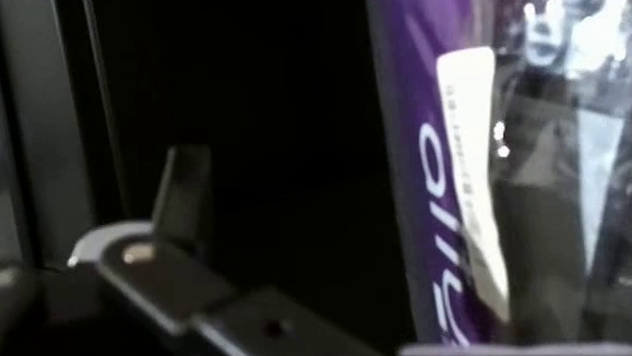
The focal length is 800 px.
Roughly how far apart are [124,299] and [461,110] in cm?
8.7

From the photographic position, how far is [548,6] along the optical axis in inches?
5.80

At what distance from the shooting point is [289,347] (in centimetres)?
9.1

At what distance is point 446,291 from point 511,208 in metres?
0.039

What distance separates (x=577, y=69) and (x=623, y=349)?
0.188ft

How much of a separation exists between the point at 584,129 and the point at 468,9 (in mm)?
35

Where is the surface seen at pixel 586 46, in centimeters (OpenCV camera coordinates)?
(4.8, -2.4, 14.3)

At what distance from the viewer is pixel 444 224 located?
0.184m

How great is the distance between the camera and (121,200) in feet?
3.263

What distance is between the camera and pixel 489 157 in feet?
0.538

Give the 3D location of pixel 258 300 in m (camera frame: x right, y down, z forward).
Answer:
(-0.007, 0.015, 0.099)

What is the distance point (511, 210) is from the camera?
0.534ft

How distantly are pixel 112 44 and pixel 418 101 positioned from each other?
842 mm

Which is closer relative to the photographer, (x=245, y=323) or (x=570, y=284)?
(x=245, y=323)

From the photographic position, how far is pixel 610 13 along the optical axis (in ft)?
0.457

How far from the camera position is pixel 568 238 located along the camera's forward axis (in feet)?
0.501

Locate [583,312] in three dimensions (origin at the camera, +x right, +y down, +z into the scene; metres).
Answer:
(0.050, 0.025, 0.154)

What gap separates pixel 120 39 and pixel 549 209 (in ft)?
2.898

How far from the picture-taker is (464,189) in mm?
172
